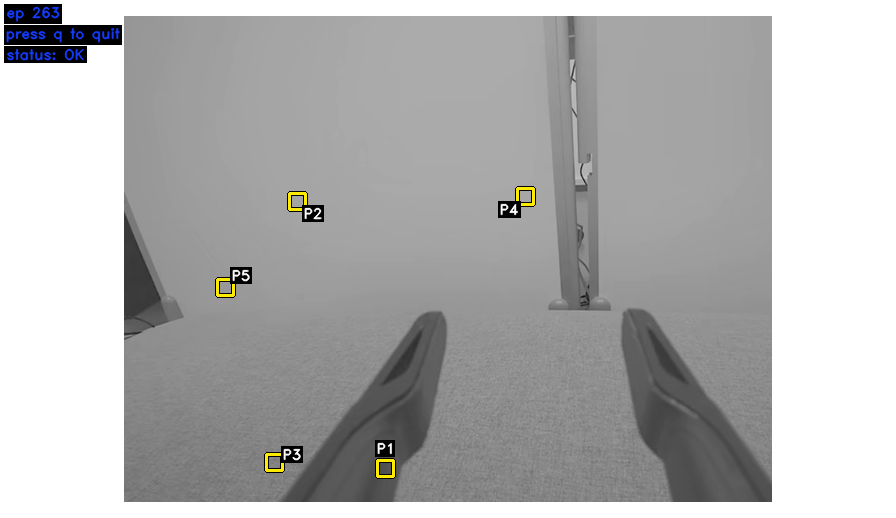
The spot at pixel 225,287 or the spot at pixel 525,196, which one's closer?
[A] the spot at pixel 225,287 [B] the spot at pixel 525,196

B

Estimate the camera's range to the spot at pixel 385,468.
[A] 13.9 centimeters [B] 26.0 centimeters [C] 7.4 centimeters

C

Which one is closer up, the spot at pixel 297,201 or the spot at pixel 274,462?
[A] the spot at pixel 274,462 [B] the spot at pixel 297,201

A

